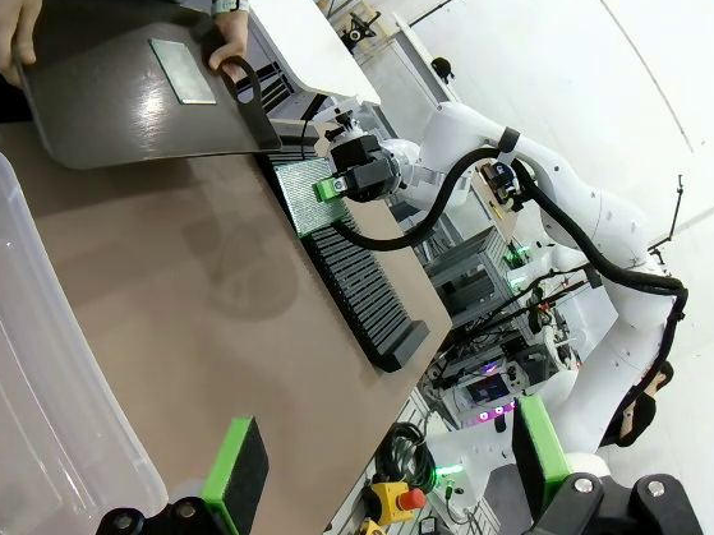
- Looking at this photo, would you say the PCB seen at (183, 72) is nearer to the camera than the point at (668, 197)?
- yes
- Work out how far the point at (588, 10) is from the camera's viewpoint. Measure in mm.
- 3308 millimetres
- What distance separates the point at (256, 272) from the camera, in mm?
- 645 millimetres
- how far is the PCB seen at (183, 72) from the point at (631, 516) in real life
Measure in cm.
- 68.3 centimetres
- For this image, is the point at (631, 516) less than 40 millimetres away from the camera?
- no
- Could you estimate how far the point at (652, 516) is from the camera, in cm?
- 7.2 centimetres
